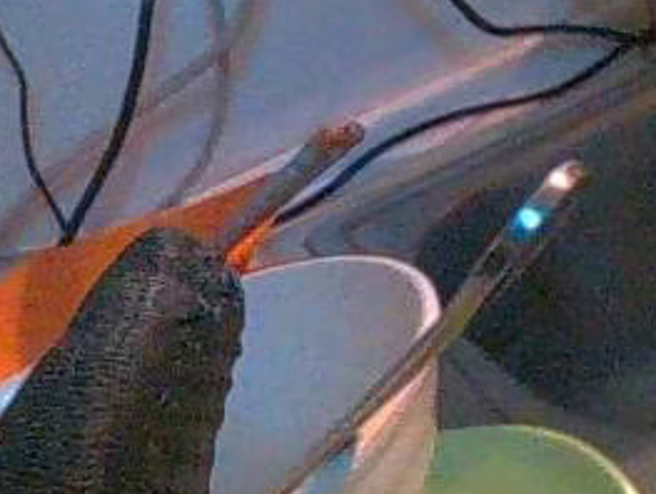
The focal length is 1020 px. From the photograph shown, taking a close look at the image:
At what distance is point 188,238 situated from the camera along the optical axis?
10.0cm

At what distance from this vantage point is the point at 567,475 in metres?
0.206

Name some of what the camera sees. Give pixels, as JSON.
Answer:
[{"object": "spoon", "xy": [517, 243]}]

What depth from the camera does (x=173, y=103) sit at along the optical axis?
58.0cm

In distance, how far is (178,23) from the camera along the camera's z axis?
56.8 centimetres

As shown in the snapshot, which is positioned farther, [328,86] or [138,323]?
[328,86]

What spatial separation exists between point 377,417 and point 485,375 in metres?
0.163

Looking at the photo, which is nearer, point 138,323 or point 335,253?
point 138,323

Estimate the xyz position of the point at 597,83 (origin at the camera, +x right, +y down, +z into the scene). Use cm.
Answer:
(15.6, -9.4, 57.3)

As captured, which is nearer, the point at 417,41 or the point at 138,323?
the point at 138,323

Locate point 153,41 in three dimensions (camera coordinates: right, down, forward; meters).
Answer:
(-0.096, -0.115, 0.567)

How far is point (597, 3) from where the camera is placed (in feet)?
1.968

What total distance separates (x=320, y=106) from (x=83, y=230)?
15.4 cm

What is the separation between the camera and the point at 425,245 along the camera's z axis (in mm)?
472

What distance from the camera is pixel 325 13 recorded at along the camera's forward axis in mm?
584

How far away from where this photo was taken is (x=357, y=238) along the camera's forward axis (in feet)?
1.647

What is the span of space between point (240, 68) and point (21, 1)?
12.3cm
